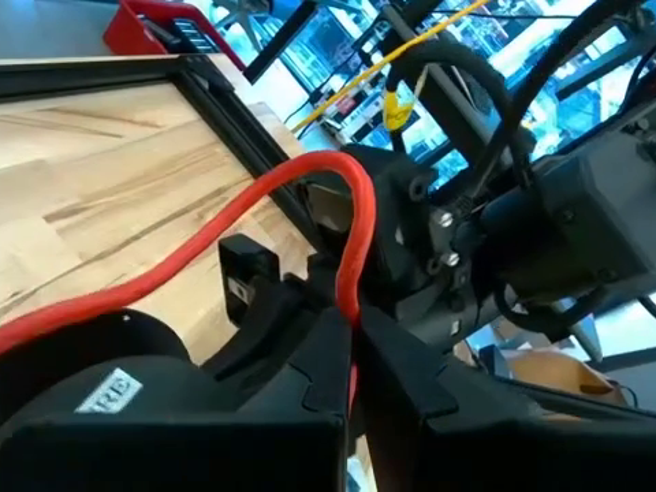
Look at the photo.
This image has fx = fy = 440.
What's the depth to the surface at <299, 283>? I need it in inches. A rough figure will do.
The surface at <299, 283> sits about 8 in away.
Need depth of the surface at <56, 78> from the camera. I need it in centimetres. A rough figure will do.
37 cm.
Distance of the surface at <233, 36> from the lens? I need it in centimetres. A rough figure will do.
Depth: 266 cm.
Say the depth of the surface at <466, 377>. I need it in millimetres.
68 mm, roughly.
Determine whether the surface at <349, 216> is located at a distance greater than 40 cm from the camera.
No
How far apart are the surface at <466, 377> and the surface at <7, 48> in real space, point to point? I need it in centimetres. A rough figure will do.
I get 189 cm.
